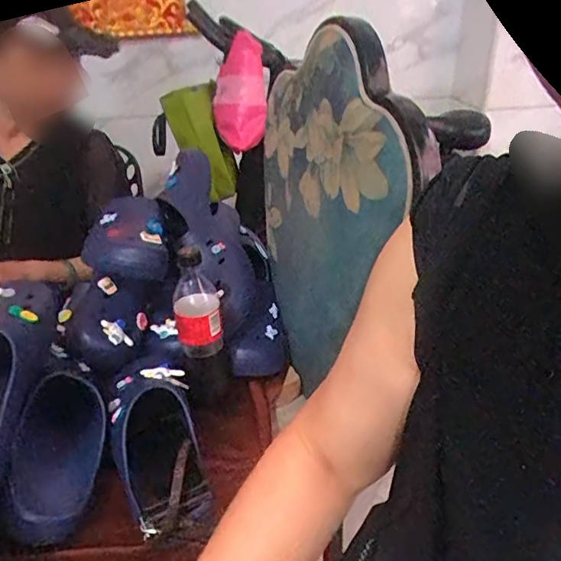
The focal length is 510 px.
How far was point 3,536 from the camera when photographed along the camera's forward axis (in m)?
0.533

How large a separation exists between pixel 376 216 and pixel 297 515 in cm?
33.3

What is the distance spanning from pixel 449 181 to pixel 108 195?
1.335m

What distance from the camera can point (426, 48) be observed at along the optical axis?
1.681 m

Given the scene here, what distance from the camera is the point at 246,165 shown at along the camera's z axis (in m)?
1.231

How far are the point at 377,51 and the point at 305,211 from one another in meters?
0.237

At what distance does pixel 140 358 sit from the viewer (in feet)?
2.550

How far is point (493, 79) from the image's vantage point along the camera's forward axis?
1541 mm

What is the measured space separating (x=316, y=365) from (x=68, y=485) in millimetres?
427

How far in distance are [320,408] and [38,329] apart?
43.2cm

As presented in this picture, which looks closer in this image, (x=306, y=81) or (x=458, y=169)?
(x=458, y=169)

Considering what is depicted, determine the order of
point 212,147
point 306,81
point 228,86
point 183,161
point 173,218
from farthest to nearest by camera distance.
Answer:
1. point 212,147
2. point 228,86
3. point 183,161
4. point 173,218
5. point 306,81

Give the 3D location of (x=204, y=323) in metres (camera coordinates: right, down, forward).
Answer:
(-0.101, 0.057, 0.685)

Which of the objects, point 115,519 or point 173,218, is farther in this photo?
point 173,218

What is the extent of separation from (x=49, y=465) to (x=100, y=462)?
5.9 cm

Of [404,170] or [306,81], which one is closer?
[404,170]

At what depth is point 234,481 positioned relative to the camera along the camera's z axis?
0.645 meters

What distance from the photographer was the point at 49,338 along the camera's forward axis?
69.0 cm

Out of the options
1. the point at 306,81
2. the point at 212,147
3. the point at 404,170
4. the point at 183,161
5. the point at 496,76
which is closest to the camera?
the point at 404,170

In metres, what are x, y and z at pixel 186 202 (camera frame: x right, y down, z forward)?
(-0.164, -0.135, 0.893)

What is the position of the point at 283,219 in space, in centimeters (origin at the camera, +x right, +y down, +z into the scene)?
(0.4, -10.1, 85.6)

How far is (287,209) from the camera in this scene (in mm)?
827

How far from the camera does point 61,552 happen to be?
55.2 cm
